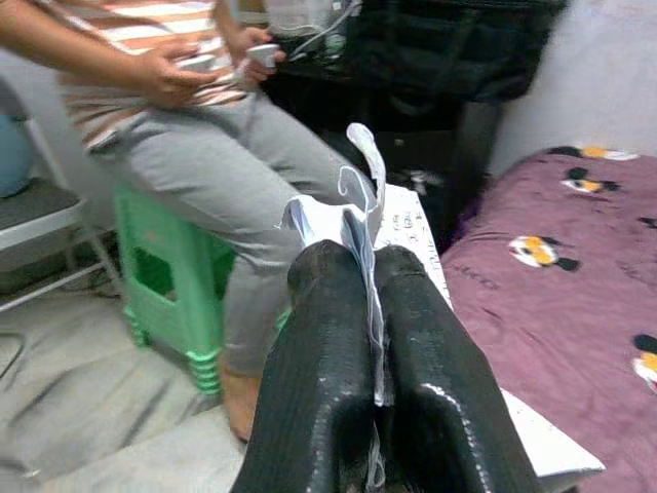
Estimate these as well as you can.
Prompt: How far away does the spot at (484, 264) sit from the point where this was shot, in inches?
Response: 31.5 inches.

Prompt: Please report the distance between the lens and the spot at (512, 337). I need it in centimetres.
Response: 63.2 centimetres.

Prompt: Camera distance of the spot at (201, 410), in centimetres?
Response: 99.3 centimetres.

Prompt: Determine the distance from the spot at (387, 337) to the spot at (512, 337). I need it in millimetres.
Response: 639 millimetres.

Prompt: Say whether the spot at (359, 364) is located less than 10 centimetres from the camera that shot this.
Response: Yes.

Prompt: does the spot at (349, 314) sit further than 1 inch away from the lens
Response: Yes.

